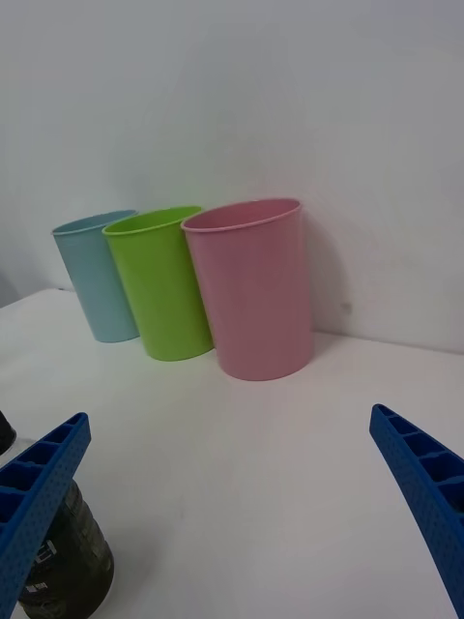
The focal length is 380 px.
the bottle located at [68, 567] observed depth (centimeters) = 27
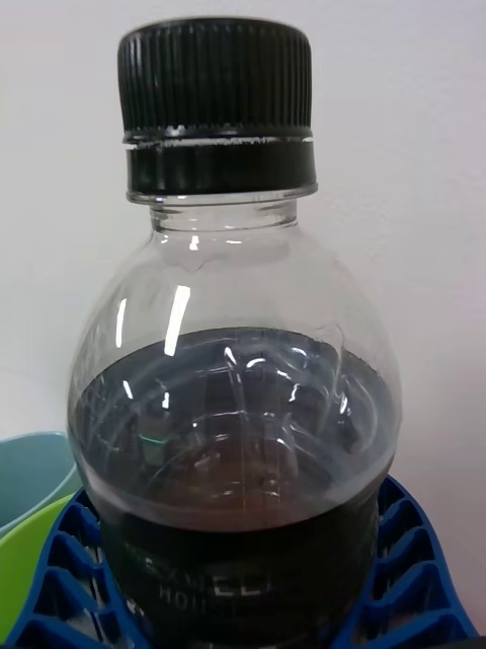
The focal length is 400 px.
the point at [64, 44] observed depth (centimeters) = 26
